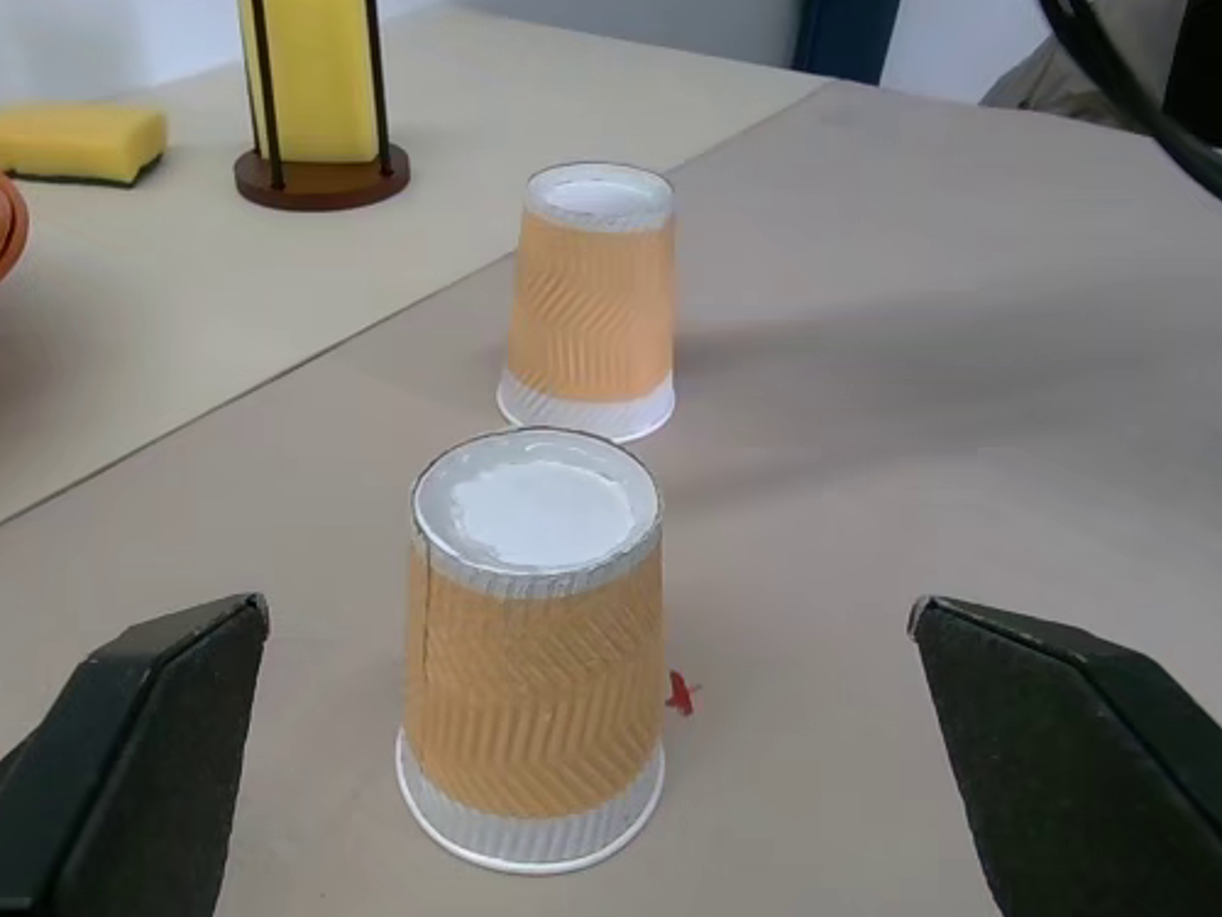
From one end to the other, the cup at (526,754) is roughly 4.0 inches.
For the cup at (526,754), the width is 2.2 inches.
